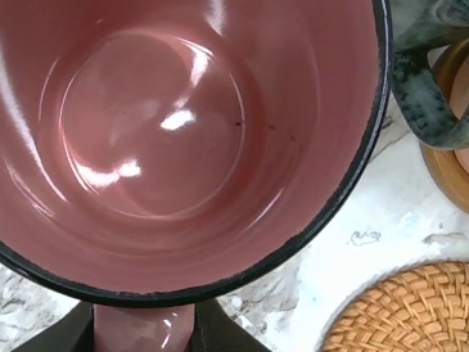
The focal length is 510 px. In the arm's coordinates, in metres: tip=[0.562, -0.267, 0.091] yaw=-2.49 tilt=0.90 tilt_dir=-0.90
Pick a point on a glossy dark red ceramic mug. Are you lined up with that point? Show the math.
Glossy dark red ceramic mug: at (140, 94)
Going straight down, the gripper lands at: (151, 285)
Error right in the image ≈ 0.000 m
Error up in the image ≈ 0.049 m
Image right, in the arm's axes = (cos(yaw), sin(yaw)) = (cos(-2.49), sin(-2.49)) = (-0.795, -0.606)
Image up, in the arm's axes = (-sin(yaw), cos(yaw)) = (0.606, -0.795)
Move = error right × image right + error up × image up = 0.000 × (-0.795, -0.606) + 0.049 × (0.606, -0.795) = (0.030, -0.039) m
Goal = tip + move = (0.562, -0.267) + (0.030, -0.039) = (0.592, -0.306) m
Distance to move = √(0.030² + (-0.039)²) = 0.049 m
Lined up (within 0.02 m)? 0.049 ≥ 0.02, so no
